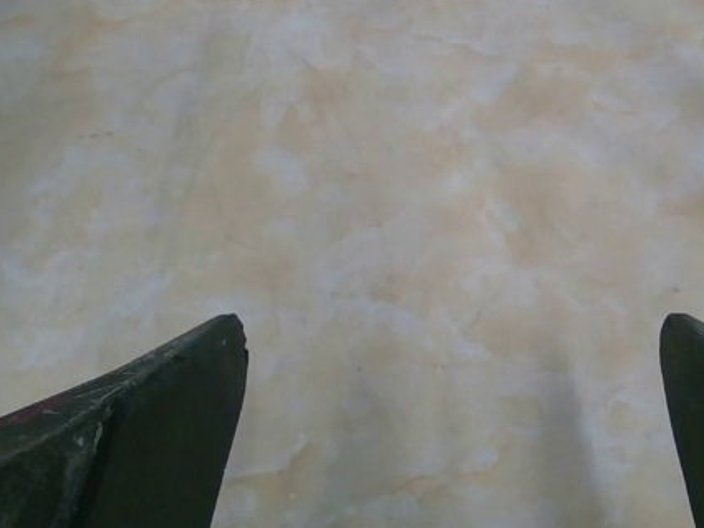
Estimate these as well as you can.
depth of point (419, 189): 25.2 cm
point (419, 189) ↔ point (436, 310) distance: 4.7 cm
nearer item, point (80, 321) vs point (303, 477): point (303, 477)
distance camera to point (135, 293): 24.8 cm
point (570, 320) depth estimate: 22.0 cm
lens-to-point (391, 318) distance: 23.0 cm
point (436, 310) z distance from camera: 22.9 cm
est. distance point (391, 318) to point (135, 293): 8.5 cm
